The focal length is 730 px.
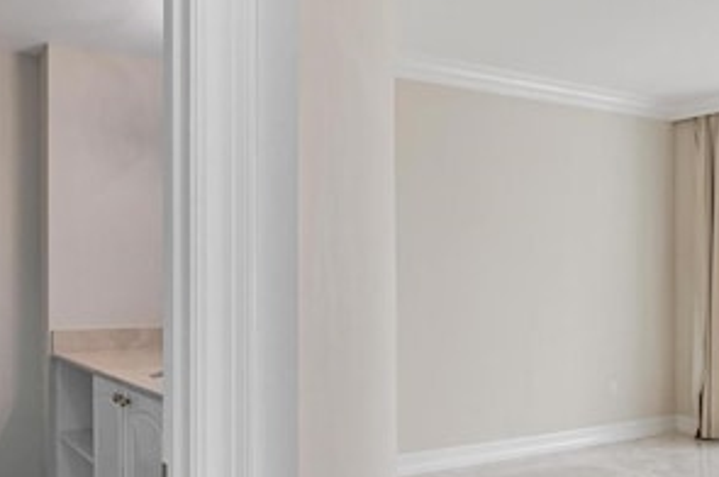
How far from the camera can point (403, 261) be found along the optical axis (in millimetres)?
4443

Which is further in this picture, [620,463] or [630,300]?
[630,300]

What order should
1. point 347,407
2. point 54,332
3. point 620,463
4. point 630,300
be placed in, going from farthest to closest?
point 630,300 → point 620,463 → point 54,332 → point 347,407

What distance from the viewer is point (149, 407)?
1.97 m

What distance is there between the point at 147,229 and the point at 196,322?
2.66 metres

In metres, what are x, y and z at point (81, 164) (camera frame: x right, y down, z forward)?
(-1.29, -0.34, 3.28)

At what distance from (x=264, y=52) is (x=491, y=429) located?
4.13m

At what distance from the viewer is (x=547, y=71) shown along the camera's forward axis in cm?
489

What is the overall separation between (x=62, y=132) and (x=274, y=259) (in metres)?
2.60

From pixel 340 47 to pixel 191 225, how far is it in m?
0.68

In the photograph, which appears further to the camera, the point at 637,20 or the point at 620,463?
the point at 620,463

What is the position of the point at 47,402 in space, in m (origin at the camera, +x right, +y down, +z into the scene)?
(-1.44, 0.76, 3.15)

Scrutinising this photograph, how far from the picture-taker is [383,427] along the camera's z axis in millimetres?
2092

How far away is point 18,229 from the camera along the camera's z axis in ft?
10.7

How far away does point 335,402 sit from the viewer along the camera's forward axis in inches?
55.1

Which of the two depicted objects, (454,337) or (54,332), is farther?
(454,337)

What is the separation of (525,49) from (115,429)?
10.6ft

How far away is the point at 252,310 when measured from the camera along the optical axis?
3.17 ft

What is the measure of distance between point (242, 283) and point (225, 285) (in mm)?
24

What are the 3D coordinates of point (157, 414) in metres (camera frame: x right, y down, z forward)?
(-0.56, 0.49, 1.91)

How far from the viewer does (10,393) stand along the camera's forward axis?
3164mm

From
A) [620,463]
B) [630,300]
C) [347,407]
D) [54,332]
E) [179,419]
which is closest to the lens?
[179,419]

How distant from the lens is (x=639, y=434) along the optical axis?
5551 millimetres
